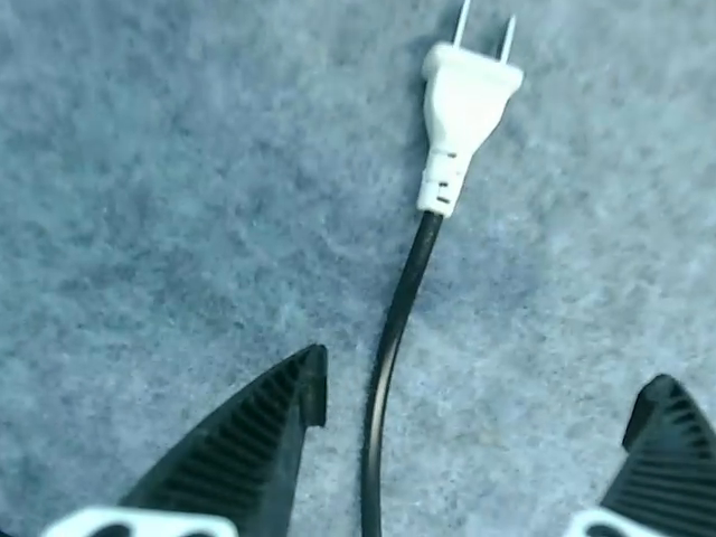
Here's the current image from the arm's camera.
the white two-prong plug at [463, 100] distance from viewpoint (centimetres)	12.1
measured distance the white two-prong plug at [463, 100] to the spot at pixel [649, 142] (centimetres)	5.7
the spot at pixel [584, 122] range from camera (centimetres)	13.6
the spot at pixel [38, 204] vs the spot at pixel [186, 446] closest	spot at pixel [186, 446]
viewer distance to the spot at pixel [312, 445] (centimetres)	13.2
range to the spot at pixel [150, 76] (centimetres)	12.2
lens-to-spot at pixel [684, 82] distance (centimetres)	14.0
